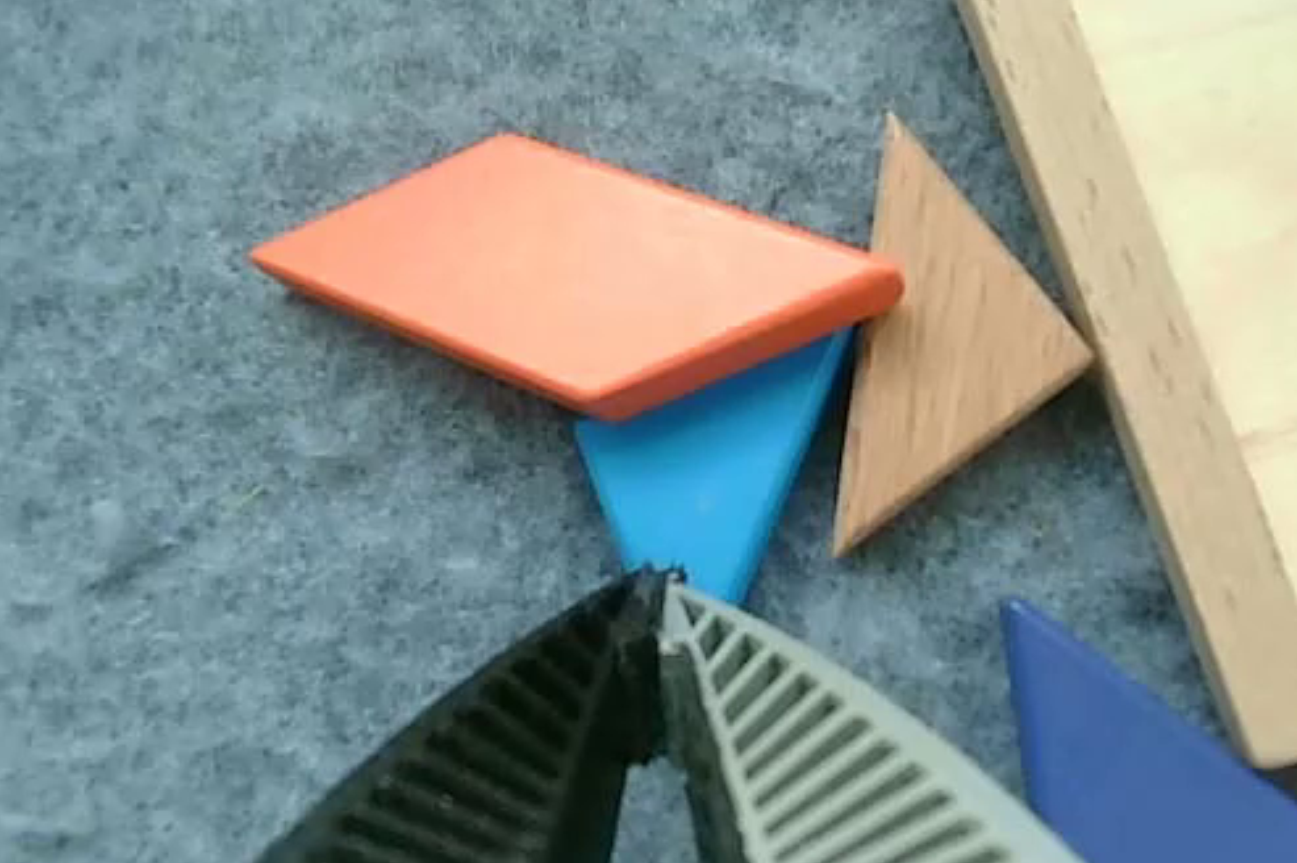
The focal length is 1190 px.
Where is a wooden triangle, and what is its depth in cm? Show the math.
Location: (974, 345)
Edge pixels: (864, 335), (1088, 364)
Span in pixels = sqrt((1088 - 864)^2 + (364 - 335)^2) = 226 px
Actual span: about 2.2 cm
Depth = focal length * actual span / span in pixels = 1190 * 2.2 / 226 = 11.6 cm
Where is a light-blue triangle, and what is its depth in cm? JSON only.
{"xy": [693, 477], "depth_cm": 12.4}
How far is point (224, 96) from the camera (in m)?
0.14
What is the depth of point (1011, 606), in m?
0.12
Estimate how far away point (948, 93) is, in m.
0.13
